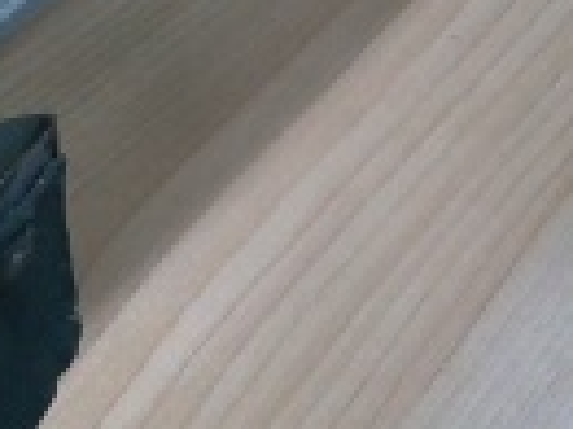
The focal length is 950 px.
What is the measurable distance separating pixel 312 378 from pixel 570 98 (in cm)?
10.3

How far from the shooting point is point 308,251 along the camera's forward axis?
8.70 inches

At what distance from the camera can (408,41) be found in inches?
9.49

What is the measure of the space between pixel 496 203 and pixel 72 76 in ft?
0.350

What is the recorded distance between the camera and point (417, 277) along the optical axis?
8.90 inches

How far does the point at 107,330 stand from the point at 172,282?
1.8 cm

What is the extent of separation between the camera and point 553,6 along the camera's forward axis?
0.836ft

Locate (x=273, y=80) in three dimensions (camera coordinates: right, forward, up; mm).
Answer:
(-3, 229, 32)

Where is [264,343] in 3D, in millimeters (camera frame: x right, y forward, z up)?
(-4, 214, -29)

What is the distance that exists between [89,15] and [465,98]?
0.095 m

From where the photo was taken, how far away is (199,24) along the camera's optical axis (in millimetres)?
228

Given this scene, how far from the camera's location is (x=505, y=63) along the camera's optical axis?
0.247 m

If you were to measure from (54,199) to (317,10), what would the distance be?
0.485 ft

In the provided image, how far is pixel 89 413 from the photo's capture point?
7.91 inches

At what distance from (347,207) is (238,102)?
0.036 meters

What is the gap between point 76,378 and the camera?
0.202 m

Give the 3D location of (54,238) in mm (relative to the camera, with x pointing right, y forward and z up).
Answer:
(-24, 102, -3)

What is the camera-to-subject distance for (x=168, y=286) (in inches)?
8.32
